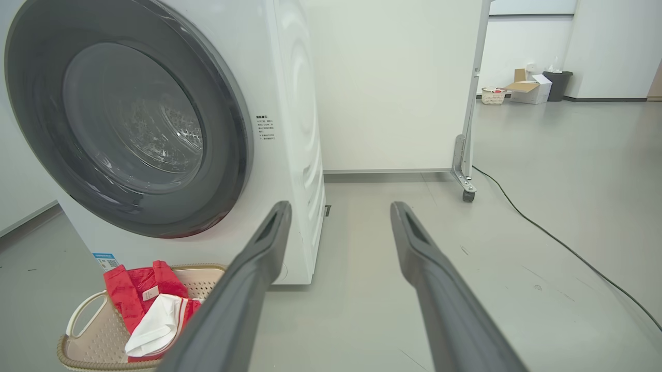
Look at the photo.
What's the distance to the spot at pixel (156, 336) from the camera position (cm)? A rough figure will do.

That's 49 cm.

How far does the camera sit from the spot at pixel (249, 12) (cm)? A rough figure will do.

Somewhere near 38 cm.

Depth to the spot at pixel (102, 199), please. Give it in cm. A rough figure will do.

The camera is 54 cm from the spot at pixel (102, 199).

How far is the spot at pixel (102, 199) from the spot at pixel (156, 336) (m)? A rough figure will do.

Roughly 0.31 m in a straight line.

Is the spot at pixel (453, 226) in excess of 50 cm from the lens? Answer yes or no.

yes

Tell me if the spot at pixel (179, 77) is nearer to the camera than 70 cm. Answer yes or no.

yes

